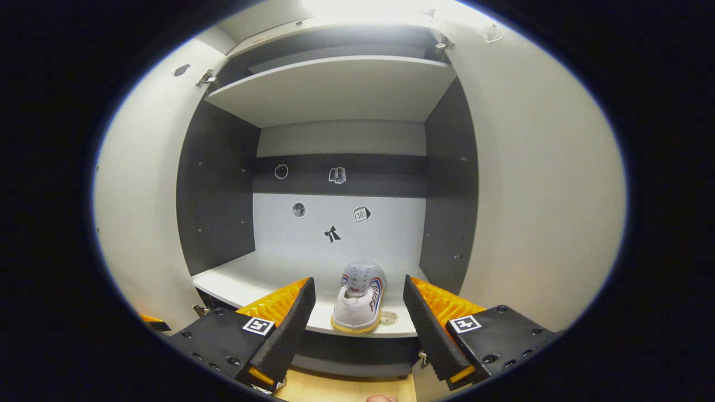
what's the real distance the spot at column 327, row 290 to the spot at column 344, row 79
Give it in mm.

Somewhere around 456 mm.

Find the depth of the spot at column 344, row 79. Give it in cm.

The camera is 24.6 cm from the spot at column 344, row 79.

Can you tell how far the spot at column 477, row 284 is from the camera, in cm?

Roughly 13.6 cm from the viewpoint.

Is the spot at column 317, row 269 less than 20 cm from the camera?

No

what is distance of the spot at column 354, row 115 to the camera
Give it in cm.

The depth is 40.7 cm.

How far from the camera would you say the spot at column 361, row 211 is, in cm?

44.7 cm, roughly.

